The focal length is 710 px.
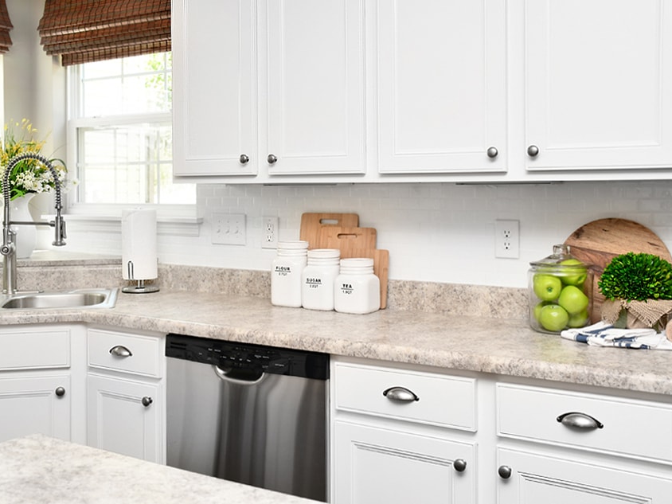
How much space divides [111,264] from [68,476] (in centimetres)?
230

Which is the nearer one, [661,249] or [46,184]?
[661,249]

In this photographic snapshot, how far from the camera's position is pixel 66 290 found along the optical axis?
312 cm

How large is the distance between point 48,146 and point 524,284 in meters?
2.50

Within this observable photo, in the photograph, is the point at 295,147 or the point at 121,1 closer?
the point at 295,147

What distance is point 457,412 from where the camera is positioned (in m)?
1.93

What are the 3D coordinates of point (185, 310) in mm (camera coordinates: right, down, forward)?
(-552, 216, 2589)

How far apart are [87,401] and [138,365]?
30cm

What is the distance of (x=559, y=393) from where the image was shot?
1.80 m

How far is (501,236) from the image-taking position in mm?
2469

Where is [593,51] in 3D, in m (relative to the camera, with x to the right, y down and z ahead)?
(0.70, -0.55, 1.96)

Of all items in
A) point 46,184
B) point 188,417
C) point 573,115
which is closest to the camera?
point 573,115

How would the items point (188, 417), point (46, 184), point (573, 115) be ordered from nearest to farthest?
1. point (573, 115)
2. point (188, 417)
3. point (46, 184)

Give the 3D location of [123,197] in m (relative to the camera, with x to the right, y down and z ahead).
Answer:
(-1.06, -0.27, 3.52)

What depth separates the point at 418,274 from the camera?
2.63 m

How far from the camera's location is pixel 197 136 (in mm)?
2687

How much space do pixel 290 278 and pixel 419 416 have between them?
876 millimetres

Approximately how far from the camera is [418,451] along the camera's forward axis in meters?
1.98

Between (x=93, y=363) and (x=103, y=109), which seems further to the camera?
(x=103, y=109)

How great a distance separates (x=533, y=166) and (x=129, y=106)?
2.19m

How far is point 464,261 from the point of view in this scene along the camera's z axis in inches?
100

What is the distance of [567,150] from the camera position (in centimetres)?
202

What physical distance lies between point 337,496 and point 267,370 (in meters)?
0.43
